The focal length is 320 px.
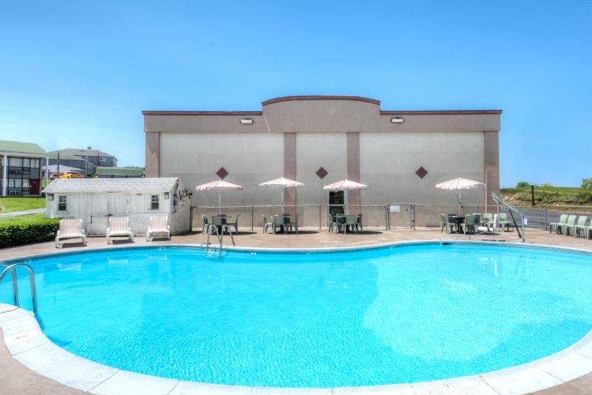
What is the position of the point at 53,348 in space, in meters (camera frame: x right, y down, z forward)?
(-2.62, 1.65, 3.70)

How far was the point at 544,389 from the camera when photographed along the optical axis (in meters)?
2.53

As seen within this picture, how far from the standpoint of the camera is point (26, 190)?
44686 millimetres

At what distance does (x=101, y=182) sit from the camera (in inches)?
588

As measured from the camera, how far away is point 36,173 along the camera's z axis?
148 feet

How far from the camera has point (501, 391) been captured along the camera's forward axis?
2.53 m

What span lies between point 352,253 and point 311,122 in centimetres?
921

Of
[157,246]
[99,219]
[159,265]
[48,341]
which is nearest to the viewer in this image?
[48,341]

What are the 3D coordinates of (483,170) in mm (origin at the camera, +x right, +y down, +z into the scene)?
(10396, -1513, 17272)

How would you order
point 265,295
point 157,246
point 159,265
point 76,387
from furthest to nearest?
point 157,246 > point 159,265 > point 265,295 > point 76,387

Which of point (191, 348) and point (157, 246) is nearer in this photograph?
point (191, 348)

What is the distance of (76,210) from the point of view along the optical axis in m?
14.5

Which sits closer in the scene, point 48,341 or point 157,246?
point 48,341

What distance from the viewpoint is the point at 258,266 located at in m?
9.76

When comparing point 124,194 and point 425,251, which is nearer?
point 425,251

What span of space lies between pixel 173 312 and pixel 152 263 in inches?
192

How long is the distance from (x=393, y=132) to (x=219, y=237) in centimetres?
1100

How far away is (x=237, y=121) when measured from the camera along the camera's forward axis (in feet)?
59.4

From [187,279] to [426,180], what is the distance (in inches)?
547

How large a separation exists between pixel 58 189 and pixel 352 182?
1279 centimetres

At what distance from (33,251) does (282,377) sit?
426 inches

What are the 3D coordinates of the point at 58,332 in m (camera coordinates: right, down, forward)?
(-3.60, 2.06, 5.18)

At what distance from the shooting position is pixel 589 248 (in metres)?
10.0
